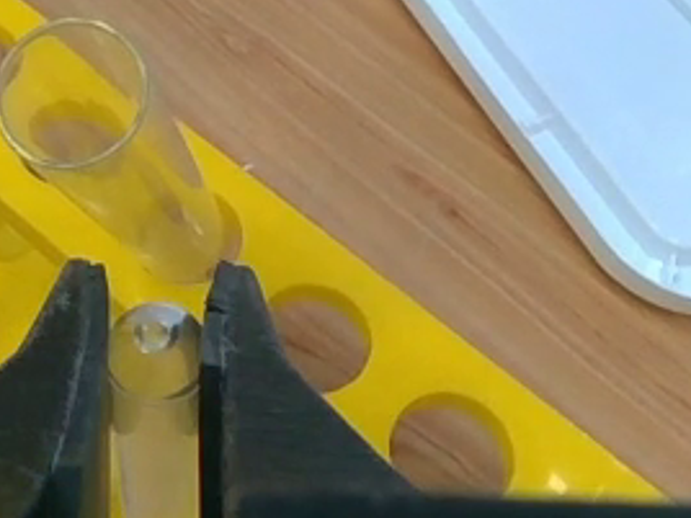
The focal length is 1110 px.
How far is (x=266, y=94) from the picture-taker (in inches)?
13.58

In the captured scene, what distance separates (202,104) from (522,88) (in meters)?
0.10

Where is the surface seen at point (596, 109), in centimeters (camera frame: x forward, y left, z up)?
(35.2, -7.7, 4.7)

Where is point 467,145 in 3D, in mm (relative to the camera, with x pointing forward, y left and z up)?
(346, -37, 35)

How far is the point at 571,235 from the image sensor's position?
336 millimetres

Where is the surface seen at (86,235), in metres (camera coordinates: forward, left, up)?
(0.211, 0.050, 0.004)

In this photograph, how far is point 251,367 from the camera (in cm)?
10.6

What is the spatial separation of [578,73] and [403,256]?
89 mm

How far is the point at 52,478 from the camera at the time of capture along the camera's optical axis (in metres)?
0.08

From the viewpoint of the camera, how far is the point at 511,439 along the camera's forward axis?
206mm

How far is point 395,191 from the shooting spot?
1.097ft

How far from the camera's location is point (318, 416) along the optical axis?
0.313 ft

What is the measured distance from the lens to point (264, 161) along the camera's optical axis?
33.3 centimetres

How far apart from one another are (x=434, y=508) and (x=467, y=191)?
1.003ft

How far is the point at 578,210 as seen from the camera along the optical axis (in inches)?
12.77

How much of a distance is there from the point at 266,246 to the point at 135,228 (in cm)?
2.8
